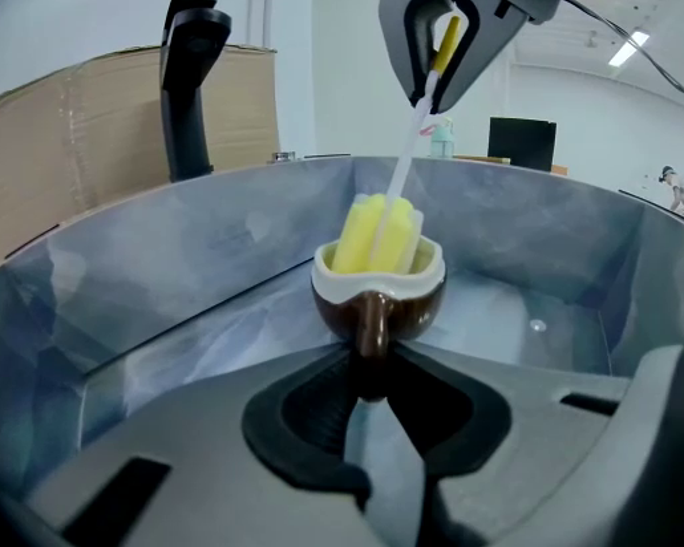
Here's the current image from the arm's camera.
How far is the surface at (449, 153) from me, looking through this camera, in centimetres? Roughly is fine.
Estimated at 52 centimetres.
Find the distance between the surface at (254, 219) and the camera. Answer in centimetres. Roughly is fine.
20 centimetres, roughly.
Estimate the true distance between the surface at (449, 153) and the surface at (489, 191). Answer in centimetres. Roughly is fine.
Roughly 52 centimetres in a straight line.
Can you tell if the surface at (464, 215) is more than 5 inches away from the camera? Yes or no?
yes
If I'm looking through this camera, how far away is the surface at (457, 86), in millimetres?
92 millimetres.
